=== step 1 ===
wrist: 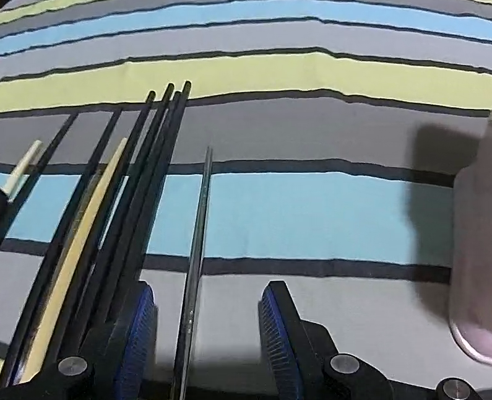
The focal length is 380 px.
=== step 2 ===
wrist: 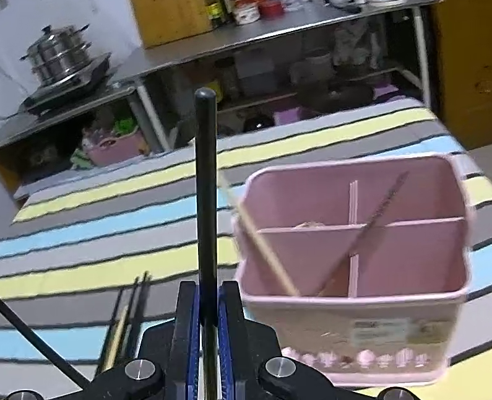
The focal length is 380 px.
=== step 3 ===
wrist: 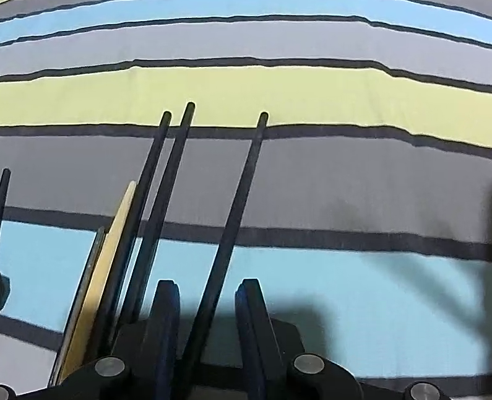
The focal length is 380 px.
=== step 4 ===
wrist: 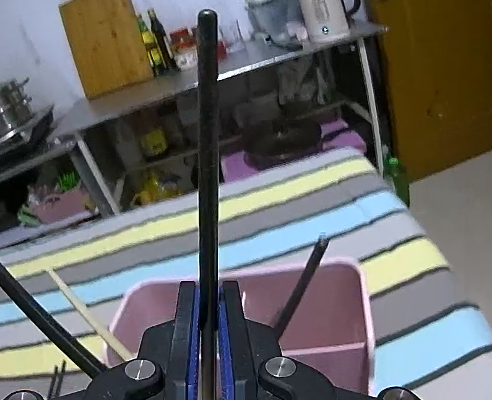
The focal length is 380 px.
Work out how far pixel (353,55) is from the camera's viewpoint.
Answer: 57.1 inches
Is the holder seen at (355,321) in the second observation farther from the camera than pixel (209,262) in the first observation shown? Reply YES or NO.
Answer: YES
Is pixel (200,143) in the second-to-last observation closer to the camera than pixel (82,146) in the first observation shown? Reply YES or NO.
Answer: YES
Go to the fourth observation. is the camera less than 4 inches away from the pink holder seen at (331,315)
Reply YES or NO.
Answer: NO
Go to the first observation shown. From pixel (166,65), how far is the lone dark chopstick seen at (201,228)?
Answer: 5.4 inches
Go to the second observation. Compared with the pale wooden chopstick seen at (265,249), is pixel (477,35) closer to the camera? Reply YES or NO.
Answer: NO
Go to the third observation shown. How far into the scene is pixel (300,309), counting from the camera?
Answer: 4.8 inches
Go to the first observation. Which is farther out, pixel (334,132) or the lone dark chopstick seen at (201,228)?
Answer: pixel (334,132)
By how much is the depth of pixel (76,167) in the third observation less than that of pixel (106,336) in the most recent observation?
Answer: 1.4 inches
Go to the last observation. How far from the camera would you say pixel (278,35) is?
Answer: 53.2 inches
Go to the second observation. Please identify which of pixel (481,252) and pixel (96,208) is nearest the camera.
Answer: pixel (481,252)
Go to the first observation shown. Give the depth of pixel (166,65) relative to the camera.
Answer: 9.6 inches
